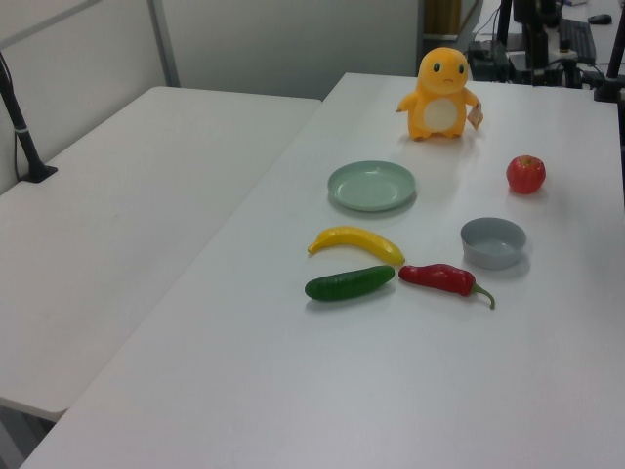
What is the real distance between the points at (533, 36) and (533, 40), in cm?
0.7
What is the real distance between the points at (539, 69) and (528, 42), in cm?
5.5
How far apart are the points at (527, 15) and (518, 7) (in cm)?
2.4
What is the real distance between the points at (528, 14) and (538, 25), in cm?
2.8
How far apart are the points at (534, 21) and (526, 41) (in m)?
0.041
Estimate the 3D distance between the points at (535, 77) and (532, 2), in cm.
13.5
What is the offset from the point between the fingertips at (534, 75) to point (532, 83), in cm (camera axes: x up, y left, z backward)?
-2.6, 1.9, 4.0
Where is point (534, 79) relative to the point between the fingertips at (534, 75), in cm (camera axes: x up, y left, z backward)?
-2.1, 1.9, 5.1
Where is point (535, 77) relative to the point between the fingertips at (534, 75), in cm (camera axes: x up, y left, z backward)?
-1.8, 1.8, 5.4
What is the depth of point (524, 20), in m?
1.088
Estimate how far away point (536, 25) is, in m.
1.085
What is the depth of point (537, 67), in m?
1.097
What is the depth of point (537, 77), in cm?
112.2
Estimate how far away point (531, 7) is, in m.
1.069
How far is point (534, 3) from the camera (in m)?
1.068
